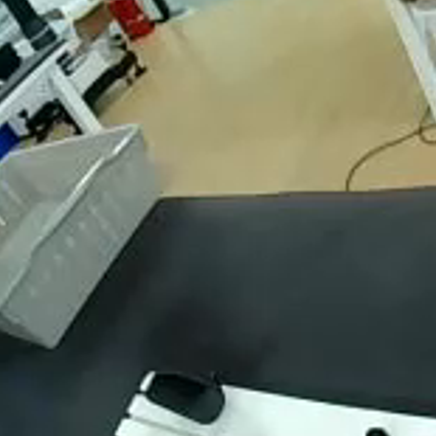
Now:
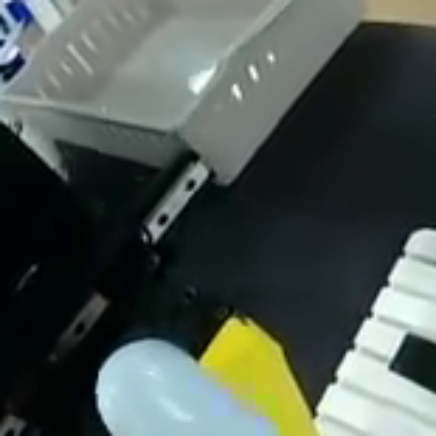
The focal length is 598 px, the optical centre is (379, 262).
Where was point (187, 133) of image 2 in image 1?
[7, 312]
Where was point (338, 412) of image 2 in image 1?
out of view
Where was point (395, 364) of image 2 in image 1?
out of view
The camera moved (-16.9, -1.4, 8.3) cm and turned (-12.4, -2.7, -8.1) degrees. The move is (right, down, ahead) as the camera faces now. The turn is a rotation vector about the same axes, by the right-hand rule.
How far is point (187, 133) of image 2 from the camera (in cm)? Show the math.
Same point in image 1: (7, 312)
Lens distortion: too large to triangulate
Depth ≈ 36.8 cm
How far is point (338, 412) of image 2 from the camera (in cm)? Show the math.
Same point in image 1: out of view, so can't triangulate
Depth ≈ 28.8 cm
